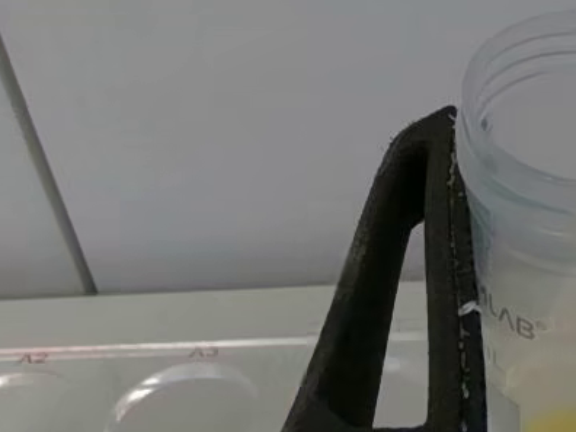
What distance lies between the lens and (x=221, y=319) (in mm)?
330

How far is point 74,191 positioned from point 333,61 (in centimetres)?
10.2

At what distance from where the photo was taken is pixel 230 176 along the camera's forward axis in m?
0.328

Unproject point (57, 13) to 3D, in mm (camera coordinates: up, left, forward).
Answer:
(60, 66, 299)

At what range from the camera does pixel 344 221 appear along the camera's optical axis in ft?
1.088

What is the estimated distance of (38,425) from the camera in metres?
0.239

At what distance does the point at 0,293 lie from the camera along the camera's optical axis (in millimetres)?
375

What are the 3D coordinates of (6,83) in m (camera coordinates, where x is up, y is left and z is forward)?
(0.042, 0.085, 0.319)

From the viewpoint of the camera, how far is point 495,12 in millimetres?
277

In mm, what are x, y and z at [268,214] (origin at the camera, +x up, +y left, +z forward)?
(1, 5, 335)

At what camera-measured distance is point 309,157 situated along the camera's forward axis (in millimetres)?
318

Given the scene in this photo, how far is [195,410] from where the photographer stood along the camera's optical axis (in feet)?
0.783

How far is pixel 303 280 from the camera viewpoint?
350mm
